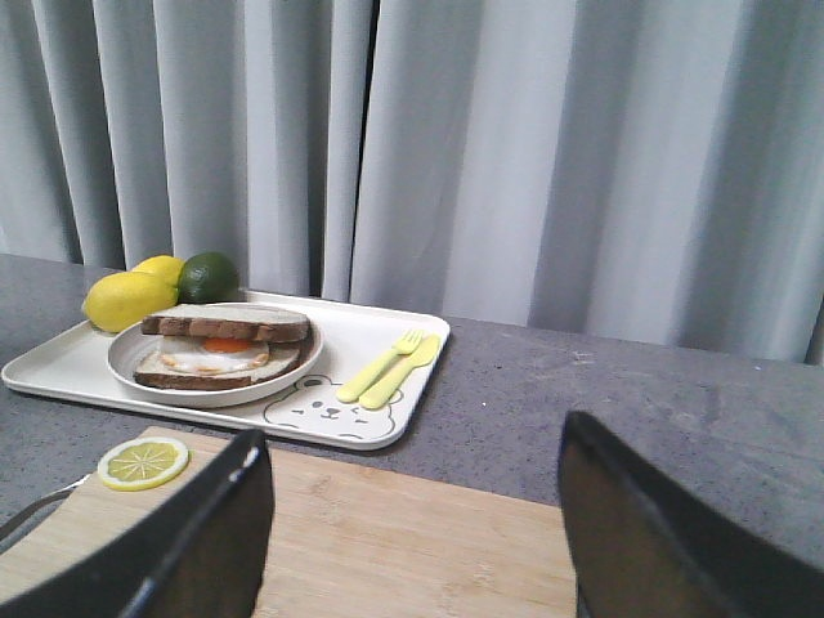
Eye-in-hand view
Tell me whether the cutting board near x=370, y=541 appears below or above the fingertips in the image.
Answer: Below
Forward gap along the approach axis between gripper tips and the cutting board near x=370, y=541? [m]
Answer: 0.215 m
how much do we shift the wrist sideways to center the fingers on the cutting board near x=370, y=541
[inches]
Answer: Left: 1.1 in
